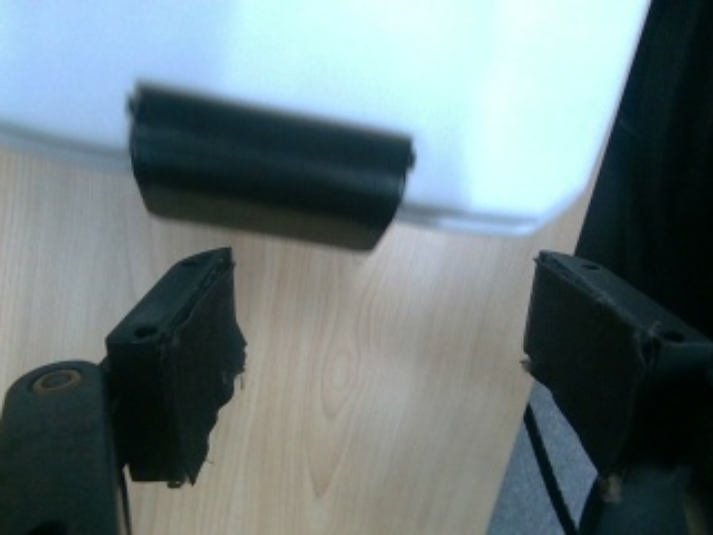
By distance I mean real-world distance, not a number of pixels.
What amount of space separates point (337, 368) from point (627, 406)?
22.9 cm

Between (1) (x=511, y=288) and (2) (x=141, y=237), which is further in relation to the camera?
(1) (x=511, y=288)

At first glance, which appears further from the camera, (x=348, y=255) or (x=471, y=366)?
(x=471, y=366)

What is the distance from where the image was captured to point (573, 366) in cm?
8.7

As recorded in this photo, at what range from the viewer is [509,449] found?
319 millimetres

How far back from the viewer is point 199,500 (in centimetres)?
30.3

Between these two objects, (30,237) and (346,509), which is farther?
(346,509)

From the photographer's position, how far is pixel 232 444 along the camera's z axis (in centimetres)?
29.7

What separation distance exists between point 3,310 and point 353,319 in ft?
0.648

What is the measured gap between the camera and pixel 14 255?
0.256 metres

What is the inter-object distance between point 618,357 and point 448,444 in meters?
0.258

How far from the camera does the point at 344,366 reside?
0.961 feet

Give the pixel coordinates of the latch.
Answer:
(268,168)

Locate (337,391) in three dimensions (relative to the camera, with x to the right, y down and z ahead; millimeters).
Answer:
(-12, 76, 296)

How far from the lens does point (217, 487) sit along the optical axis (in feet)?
0.991

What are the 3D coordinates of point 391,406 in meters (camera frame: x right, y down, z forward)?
(0.021, 0.087, 0.302)

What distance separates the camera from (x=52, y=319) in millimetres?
266

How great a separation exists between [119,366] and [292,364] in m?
0.226
